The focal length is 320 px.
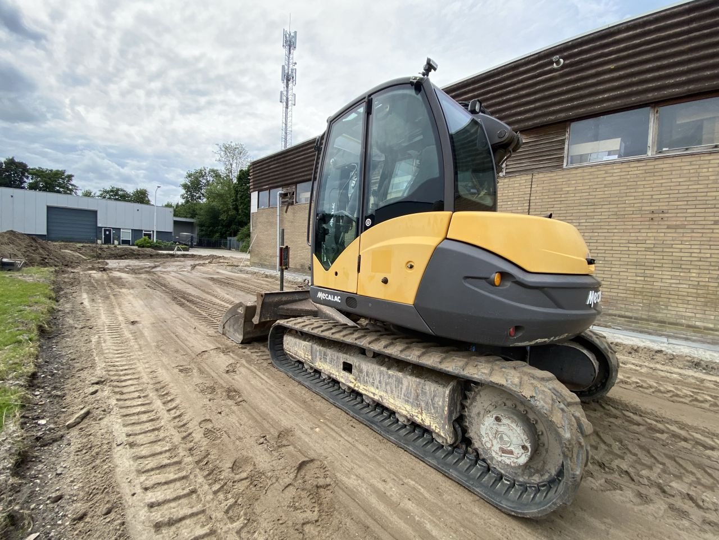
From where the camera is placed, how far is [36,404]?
2.92 meters

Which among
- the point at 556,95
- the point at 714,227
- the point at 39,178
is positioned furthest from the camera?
the point at 39,178

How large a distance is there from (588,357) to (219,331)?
5099 mm

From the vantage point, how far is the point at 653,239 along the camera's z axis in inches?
231

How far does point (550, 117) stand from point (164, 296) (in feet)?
33.9

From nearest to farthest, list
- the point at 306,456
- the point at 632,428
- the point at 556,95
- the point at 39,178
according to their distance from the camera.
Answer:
the point at 306,456 < the point at 632,428 < the point at 556,95 < the point at 39,178

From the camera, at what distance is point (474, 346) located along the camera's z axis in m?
2.61

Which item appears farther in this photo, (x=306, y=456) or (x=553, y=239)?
(x=306, y=456)

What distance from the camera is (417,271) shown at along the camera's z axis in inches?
89.5

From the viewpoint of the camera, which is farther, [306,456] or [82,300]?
[82,300]

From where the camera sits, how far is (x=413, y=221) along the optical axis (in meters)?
2.37

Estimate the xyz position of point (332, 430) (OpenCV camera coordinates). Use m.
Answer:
(-0.23, 1.37, 2.74)

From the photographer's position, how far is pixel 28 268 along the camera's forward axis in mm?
12133

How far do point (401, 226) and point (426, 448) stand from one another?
169cm

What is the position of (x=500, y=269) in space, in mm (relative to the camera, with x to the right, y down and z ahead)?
(853, -5, 1938)

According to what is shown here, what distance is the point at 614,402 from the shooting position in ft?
10.8

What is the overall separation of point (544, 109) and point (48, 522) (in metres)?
9.50

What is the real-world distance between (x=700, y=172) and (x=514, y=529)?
6.87 m

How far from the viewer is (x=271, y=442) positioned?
254 centimetres

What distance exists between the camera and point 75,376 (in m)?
3.58

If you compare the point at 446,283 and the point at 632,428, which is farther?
the point at 632,428

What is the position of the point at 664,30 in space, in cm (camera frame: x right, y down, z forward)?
(557, -437, 583)

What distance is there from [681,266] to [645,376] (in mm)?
2887
